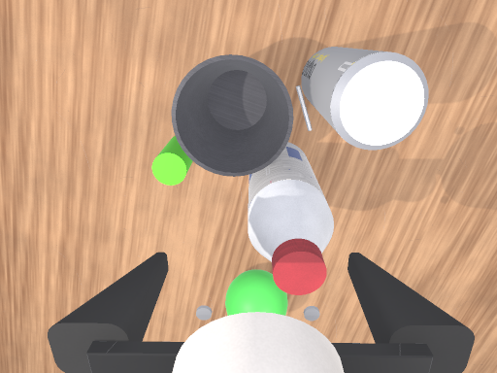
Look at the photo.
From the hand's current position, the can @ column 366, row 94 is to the right.
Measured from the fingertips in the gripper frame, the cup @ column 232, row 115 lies 1 inch to the left, 2 inches up and 7 inches forward.
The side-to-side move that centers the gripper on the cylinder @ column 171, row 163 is 3 inches to the left.
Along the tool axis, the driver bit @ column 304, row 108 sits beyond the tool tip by 7 inches.
